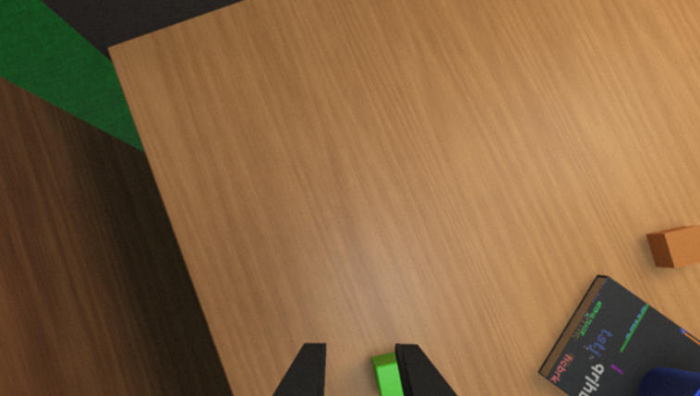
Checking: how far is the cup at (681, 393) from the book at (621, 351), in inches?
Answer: 2.6 inches
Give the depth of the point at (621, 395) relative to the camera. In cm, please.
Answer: 45.9 centimetres
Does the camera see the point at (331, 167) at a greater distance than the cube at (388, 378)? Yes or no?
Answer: yes
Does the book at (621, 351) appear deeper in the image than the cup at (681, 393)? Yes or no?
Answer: yes
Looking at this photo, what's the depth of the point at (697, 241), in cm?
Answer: 47.9 centimetres
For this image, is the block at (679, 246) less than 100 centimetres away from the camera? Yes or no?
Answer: yes
